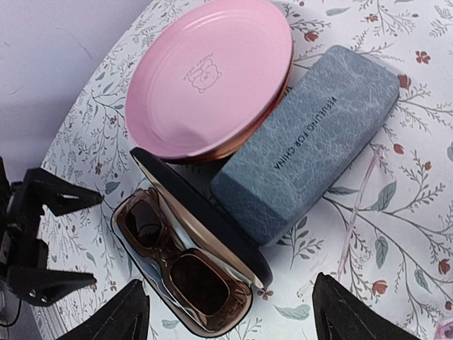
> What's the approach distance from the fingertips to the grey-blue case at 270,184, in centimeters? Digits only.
7.8
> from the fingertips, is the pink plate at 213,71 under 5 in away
No
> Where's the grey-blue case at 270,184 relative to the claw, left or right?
right
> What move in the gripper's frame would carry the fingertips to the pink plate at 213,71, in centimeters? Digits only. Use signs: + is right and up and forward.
(-1.5, 7.8, 19.5)
